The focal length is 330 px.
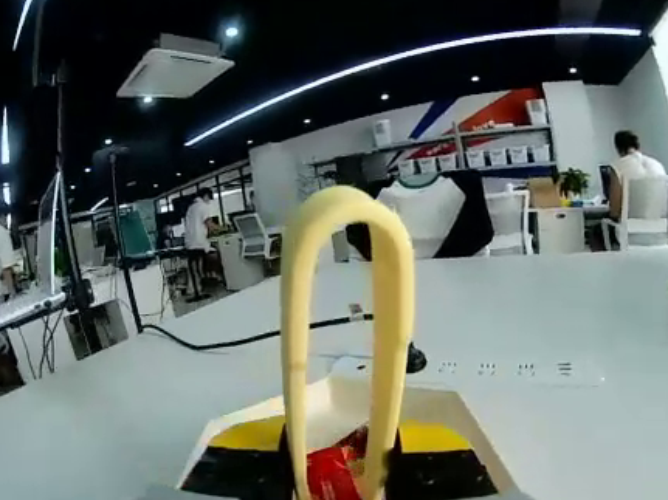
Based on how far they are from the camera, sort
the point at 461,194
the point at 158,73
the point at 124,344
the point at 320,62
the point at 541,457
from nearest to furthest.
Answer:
the point at 541,457
the point at 124,344
the point at 461,194
the point at 158,73
the point at 320,62

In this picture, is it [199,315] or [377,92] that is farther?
[377,92]

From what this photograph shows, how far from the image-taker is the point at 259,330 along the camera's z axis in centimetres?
51.4

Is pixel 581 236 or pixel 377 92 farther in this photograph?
pixel 377 92

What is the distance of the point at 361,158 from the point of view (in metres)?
3.82

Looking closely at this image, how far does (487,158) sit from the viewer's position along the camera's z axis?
415.5 centimetres

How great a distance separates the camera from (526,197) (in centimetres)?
181.8

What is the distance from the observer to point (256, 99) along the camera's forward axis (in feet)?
14.18

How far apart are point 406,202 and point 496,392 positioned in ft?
2.73

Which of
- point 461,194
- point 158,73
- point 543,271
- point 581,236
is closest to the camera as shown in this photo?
point 543,271

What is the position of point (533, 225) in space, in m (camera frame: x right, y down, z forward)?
(1.526, -0.214, 2.164)

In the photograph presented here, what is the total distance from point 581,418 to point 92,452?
0.44m

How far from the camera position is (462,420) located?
7.40 inches

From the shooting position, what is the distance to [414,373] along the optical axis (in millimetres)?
309

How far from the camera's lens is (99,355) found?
1.532 ft

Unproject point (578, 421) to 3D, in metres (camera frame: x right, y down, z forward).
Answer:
(0.188, 0.128, 0.171)

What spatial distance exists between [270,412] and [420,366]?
161 mm

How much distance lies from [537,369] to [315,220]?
1.032 ft

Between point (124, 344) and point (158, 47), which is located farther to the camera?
point (158, 47)

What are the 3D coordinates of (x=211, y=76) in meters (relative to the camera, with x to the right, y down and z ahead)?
(-1.245, -1.789, 2.831)

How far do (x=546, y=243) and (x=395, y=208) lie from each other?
178.6 cm

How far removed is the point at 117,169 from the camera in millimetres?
1525

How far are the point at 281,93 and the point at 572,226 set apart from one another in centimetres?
371.7
